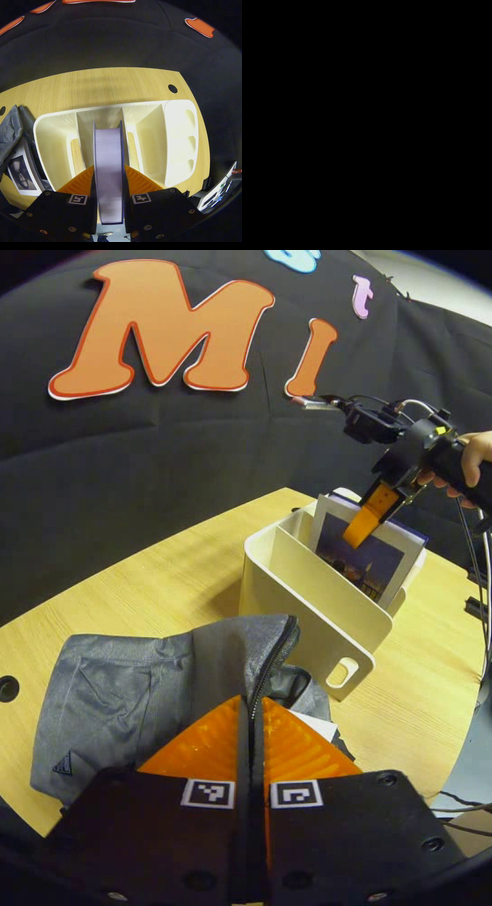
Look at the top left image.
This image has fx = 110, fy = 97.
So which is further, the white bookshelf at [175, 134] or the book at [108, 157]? the white bookshelf
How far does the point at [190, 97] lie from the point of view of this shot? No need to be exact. Depth: 46 cm.
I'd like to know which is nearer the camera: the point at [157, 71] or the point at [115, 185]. It's the point at [115, 185].
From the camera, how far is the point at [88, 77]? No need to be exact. About 39 cm from the camera.
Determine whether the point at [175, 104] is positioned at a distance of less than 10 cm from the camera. Nope.
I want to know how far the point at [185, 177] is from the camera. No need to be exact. Maybe 20 cm.
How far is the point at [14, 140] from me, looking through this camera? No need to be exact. The point at [14, 140] sits about 19 cm away.
